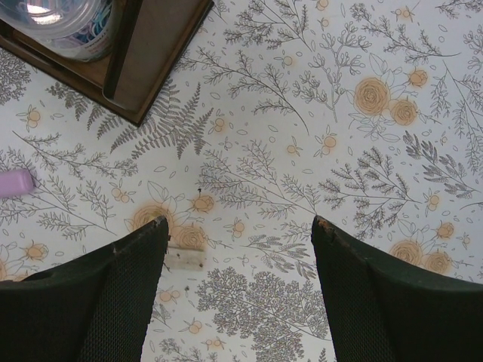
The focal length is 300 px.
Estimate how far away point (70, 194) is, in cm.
29.2
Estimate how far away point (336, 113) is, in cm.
31.0
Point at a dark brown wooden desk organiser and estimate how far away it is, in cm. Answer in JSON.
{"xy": [124, 81], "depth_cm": 20.8}
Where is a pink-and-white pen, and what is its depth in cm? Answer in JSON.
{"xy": [16, 182], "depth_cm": 26.8}
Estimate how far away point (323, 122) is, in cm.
30.9
